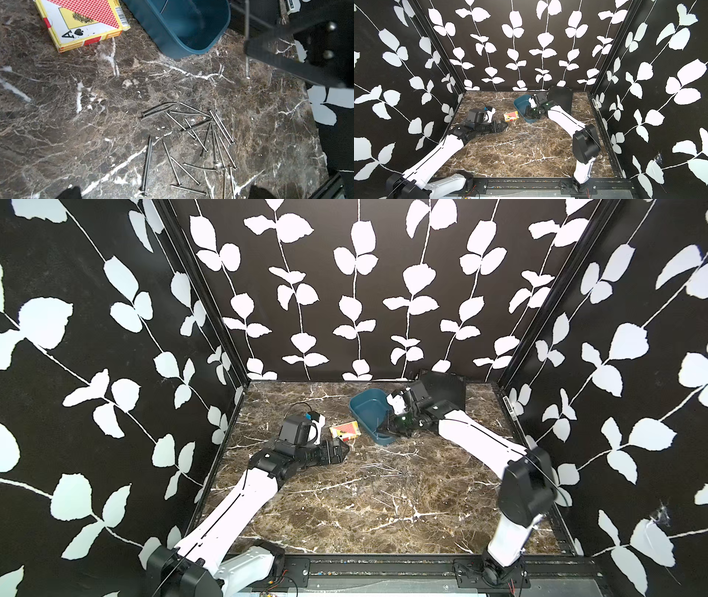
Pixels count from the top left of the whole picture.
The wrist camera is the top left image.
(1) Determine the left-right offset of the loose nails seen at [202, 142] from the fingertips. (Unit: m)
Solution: right: 0.068 meters
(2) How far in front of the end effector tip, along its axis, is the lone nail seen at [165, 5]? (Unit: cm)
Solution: 31.9 centimeters
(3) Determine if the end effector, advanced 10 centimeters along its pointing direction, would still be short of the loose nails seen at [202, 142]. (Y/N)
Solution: Y
